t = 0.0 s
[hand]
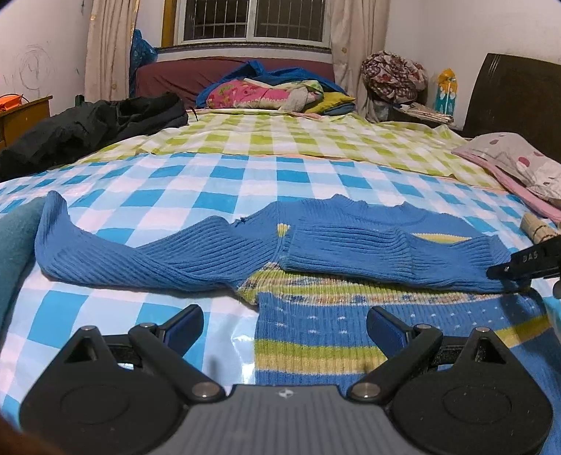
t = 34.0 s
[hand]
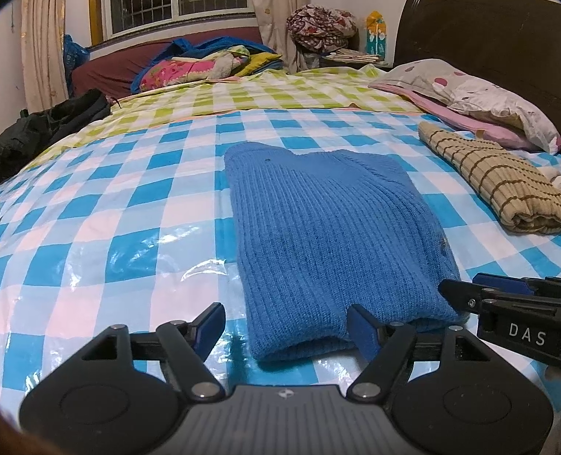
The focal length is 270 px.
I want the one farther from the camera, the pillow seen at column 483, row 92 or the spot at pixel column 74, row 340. pillow seen at column 483, row 92
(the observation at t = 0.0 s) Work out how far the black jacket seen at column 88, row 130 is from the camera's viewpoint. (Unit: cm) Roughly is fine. 56
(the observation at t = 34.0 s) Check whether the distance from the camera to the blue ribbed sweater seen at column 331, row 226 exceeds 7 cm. yep
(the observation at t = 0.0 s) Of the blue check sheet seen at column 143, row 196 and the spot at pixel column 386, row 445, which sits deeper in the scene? blue check sheet seen at column 143, row 196
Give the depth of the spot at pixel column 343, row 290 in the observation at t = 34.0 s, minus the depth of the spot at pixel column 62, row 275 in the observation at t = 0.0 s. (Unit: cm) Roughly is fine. -4
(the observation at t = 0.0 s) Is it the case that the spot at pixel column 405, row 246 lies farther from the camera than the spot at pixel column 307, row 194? nope
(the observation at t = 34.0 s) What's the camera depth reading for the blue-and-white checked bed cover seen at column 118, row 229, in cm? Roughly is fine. 26
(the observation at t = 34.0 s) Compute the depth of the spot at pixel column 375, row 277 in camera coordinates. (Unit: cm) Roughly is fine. 16
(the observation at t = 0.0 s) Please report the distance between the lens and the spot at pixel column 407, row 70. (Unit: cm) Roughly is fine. 155
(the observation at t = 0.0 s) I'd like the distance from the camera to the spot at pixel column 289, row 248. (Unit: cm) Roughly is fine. 25
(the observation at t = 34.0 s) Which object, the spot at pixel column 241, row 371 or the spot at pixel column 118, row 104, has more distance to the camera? spot at pixel column 118, row 104
